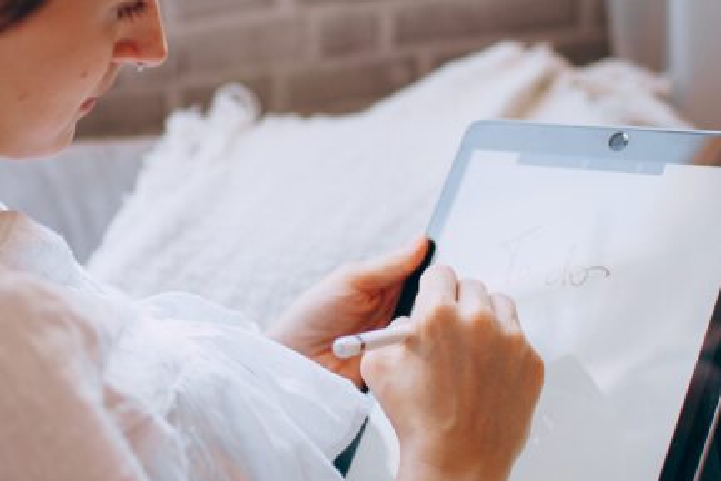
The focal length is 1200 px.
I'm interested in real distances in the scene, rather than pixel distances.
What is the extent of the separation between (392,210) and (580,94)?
1.09 feet

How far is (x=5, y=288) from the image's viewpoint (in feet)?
1.69

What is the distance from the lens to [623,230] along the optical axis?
81cm

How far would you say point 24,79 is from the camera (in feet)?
1.99

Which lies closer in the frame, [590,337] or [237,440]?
[237,440]

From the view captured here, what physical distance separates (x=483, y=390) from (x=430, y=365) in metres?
0.03

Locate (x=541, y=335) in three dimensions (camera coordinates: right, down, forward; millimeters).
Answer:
(119, 62, 807)

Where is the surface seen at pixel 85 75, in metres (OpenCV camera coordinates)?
(-0.15, -0.09, 0.63)

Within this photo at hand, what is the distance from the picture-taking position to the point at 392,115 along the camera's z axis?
1417 mm

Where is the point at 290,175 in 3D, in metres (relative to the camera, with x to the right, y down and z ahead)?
(-0.08, -0.07, 1.30)

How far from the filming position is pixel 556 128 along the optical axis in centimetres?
88

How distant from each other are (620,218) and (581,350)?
3.8 inches

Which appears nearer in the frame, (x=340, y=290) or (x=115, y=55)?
(x=115, y=55)

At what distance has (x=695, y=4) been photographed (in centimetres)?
146

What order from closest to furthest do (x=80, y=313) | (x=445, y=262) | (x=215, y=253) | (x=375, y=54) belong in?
(x=80, y=313) < (x=445, y=262) < (x=215, y=253) < (x=375, y=54)

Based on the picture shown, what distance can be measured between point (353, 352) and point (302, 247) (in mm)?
454

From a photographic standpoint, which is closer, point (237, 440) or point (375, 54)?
point (237, 440)

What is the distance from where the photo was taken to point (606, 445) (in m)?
0.75

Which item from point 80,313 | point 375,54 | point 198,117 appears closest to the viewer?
point 80,313

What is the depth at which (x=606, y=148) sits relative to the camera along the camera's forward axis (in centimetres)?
85

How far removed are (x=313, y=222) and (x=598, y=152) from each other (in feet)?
1.33

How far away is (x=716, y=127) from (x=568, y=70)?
203 millimetres

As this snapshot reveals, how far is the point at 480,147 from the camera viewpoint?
903 mm
